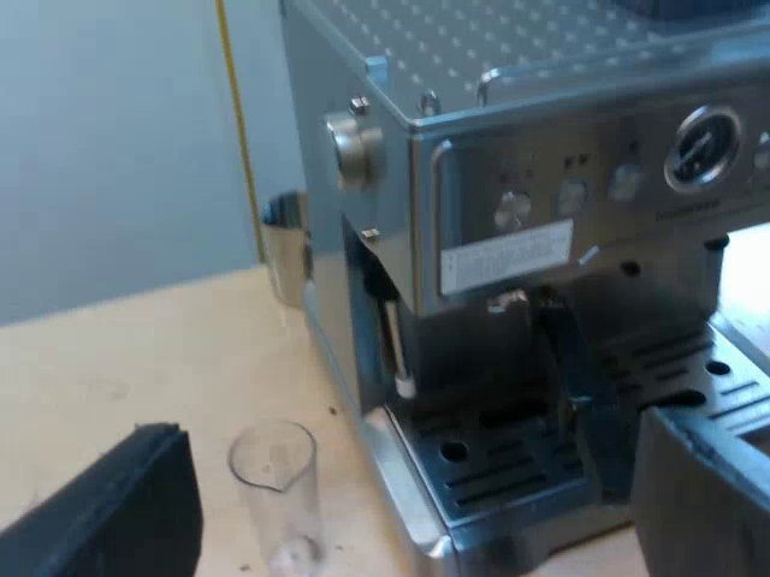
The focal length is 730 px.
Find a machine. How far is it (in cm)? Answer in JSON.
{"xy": [533, 171], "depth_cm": 32.0}
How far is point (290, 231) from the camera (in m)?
0.668
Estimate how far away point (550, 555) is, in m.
0.498
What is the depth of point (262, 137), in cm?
120.9
